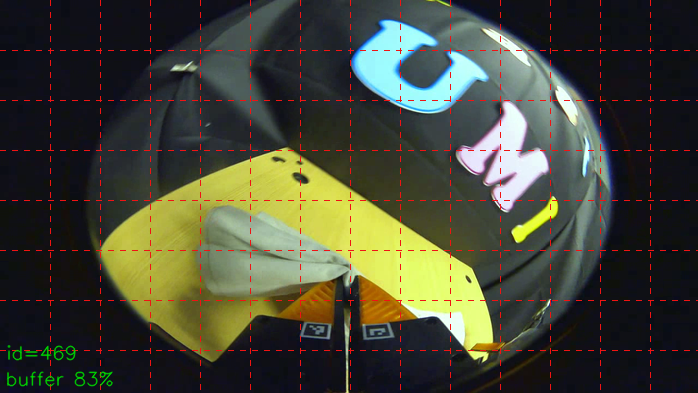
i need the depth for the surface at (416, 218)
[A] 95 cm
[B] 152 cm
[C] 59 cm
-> C
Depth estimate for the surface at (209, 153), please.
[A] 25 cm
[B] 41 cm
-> B
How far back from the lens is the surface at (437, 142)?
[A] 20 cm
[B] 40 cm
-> B
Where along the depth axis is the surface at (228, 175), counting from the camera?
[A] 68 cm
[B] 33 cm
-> B
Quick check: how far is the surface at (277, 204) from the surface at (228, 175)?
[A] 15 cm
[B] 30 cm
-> A
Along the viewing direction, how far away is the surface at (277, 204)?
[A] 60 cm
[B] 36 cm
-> B
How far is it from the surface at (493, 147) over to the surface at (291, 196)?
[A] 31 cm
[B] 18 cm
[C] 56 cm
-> C
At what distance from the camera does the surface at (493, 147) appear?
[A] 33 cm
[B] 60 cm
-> A
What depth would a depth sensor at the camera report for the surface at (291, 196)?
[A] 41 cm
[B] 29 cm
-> A
